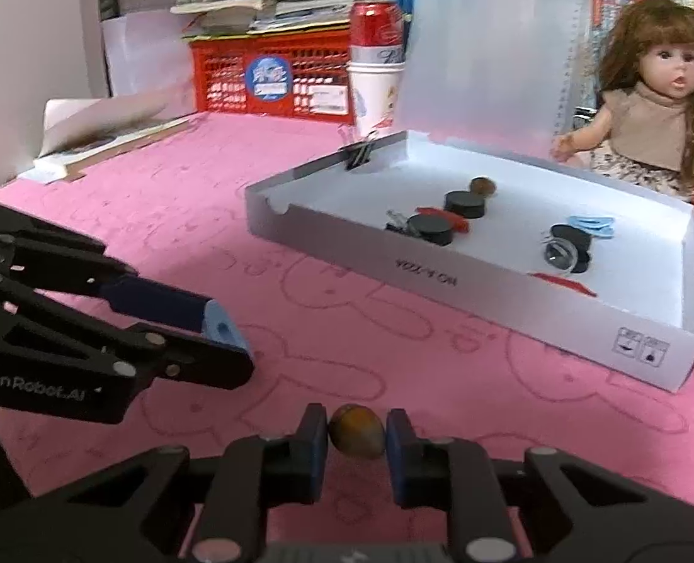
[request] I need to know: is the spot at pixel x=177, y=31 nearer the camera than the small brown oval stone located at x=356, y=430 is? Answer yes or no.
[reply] no
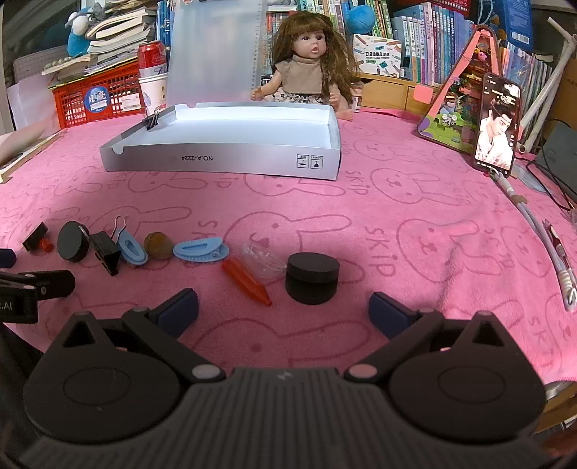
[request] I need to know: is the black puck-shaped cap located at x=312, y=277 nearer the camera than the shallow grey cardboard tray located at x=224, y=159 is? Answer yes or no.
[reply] yes
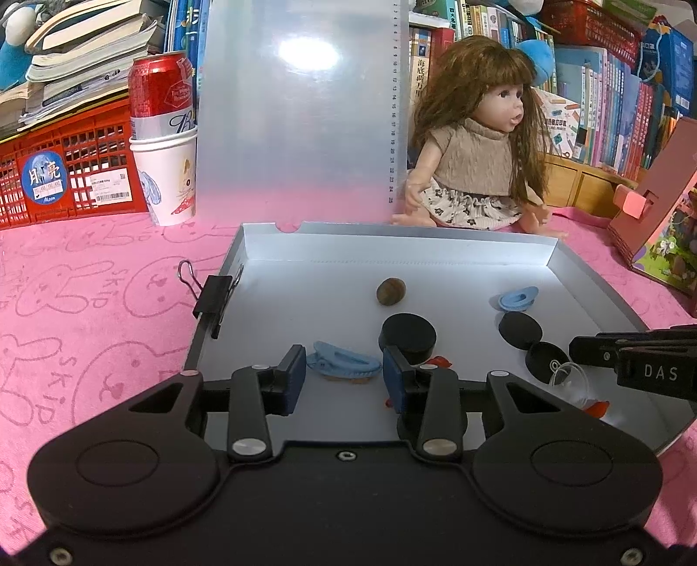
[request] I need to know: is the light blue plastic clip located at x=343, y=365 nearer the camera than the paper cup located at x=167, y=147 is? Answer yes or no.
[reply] yes
